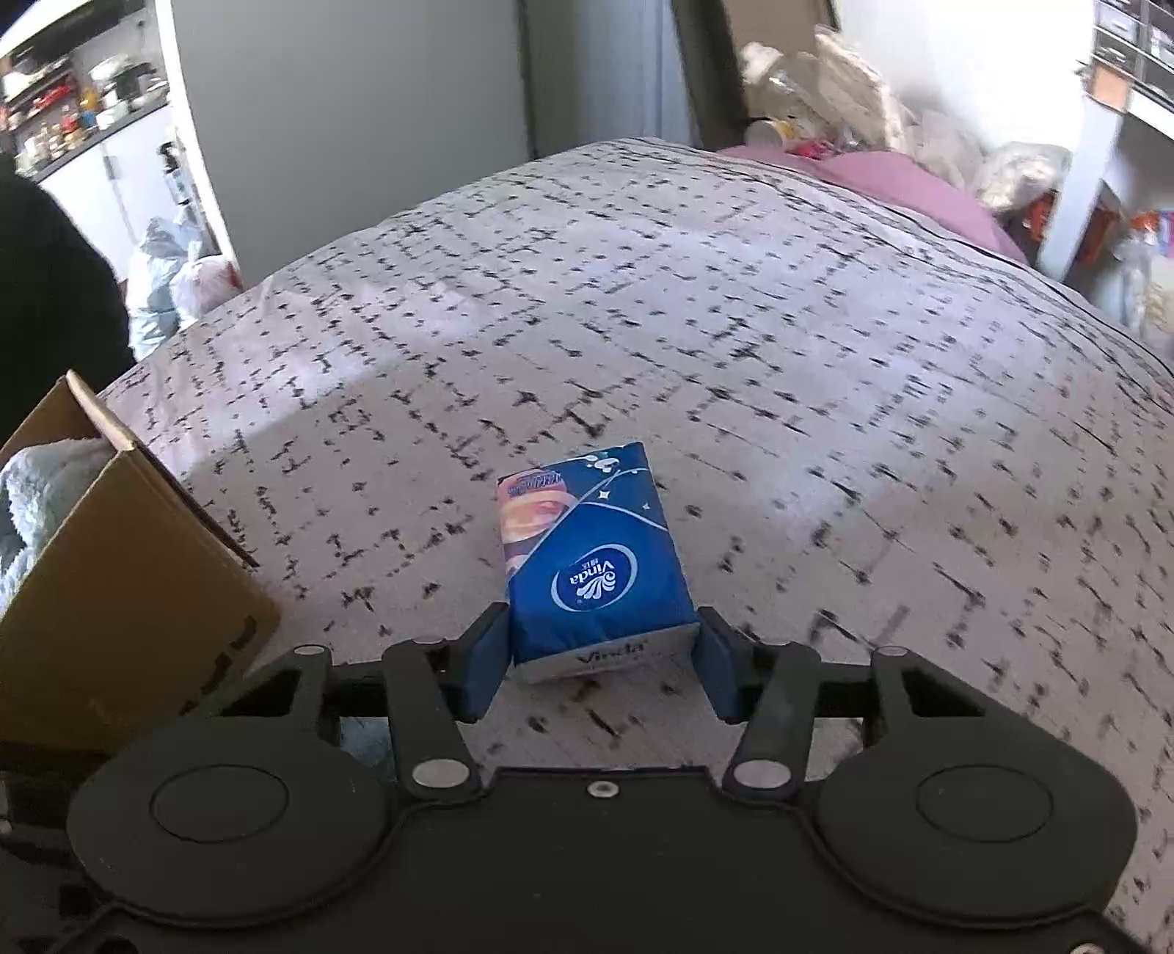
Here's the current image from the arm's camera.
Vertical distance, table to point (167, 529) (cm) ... 6.5
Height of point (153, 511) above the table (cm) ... 7.2
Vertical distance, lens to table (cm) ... 15.5
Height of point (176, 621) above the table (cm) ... 4.0
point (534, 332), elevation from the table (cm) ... 0.0
